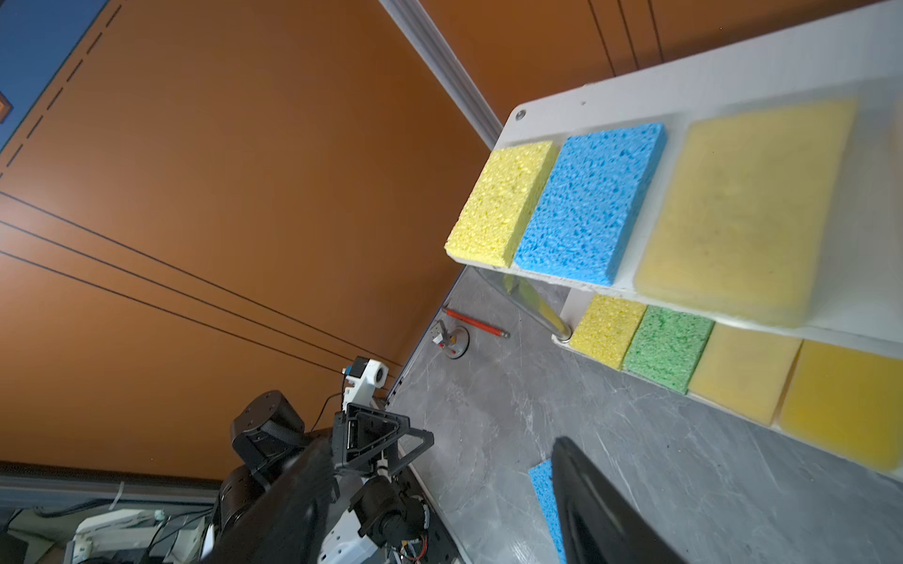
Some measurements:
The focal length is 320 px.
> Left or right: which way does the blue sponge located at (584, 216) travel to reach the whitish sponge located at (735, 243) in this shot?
right
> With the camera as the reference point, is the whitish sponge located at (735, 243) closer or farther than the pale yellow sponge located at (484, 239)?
closer
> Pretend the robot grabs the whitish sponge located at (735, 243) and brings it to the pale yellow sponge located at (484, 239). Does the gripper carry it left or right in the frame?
left
